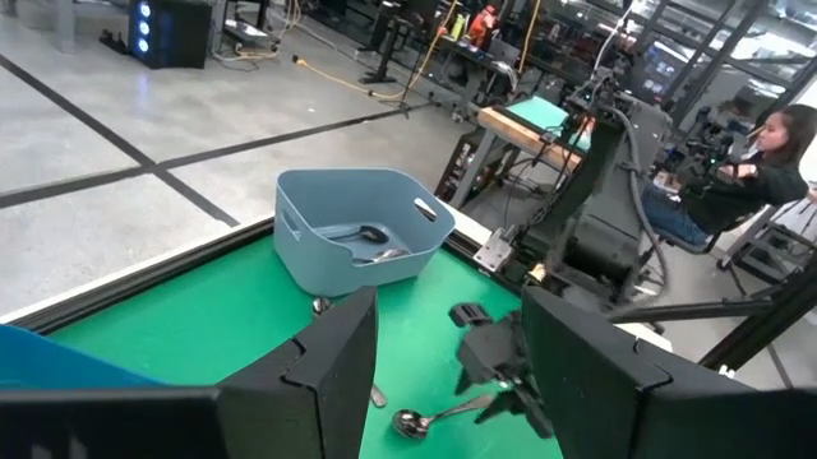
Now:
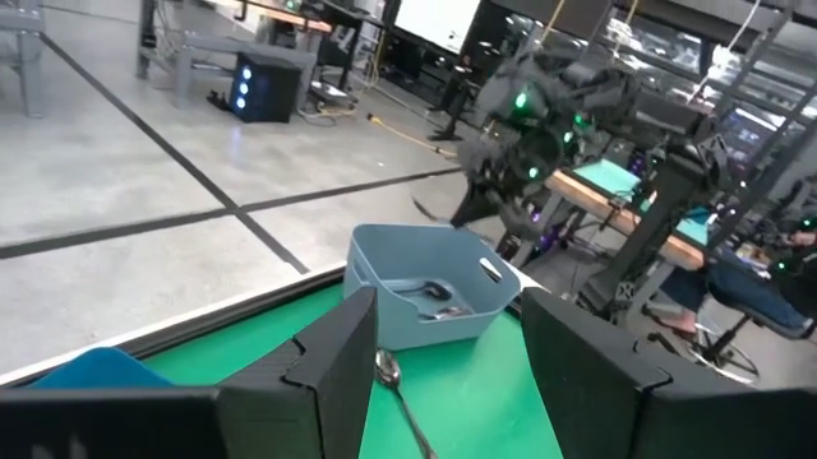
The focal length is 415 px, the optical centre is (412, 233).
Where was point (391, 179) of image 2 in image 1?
[323, 126]
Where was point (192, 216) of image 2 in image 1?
[101, 177]
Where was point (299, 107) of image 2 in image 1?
[214, 50]
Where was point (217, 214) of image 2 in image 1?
[132, 173]
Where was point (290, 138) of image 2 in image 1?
[207, 85]
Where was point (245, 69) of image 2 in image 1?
[143, 5]
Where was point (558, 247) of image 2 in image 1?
[494, 186]
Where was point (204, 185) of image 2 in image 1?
[112, 141]
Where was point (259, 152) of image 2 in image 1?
[173, 102]
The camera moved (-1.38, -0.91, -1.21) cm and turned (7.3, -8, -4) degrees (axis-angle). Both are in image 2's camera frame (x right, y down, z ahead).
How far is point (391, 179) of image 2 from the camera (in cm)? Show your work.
In image 1: (323, 126)
Lens distortion: small
Without the rotation = (323, 126) rotated by (-7.3, 8, 4) degrees = (389, 179)
Shift in x = 389 - 391 = -2 px, too small to triangulate
Estimated depth: about 327.6 cm
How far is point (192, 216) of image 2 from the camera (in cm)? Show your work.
In image 1: (101, 177)
Lens distortion: small
Without the rotation = (101, 177) rotated by (-7.3, 8, 4) degrees = (189, 215)
Shift in x = 189 - 192 = -3 px, too small to triangulate
Estimated depth: about 201.4 cm
